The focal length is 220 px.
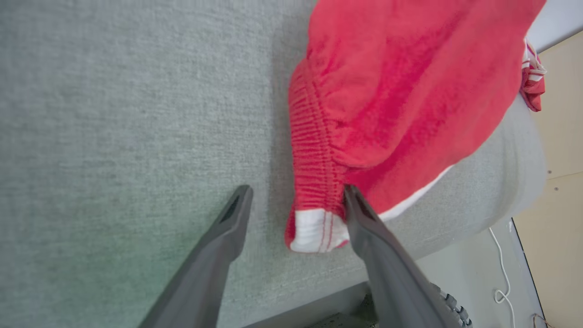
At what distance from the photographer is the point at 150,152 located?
82 millimetres

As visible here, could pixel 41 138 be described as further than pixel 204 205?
No

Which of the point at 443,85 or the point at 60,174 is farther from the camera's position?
the point at 443,85

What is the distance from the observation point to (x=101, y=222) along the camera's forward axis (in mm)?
74

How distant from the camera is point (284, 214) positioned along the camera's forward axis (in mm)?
113

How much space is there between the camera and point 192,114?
0.295 feet

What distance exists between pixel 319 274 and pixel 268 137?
0.081 meters

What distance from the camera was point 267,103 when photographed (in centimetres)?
10.8

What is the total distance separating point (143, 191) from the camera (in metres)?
0.081

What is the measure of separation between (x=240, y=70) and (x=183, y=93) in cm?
2.7

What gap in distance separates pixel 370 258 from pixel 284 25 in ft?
0.367

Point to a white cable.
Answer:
(503, 274)

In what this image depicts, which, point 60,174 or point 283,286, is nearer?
point 60,174

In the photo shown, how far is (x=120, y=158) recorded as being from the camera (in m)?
0.077

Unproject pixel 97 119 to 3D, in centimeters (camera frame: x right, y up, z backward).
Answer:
(-6.4, 1.2, -7.4)

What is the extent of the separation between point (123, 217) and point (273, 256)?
66 millimetres

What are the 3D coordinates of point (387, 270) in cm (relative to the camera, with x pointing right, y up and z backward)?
(2.8, -3.4, -6.5)

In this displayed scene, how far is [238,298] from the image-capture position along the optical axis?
3.97 inches
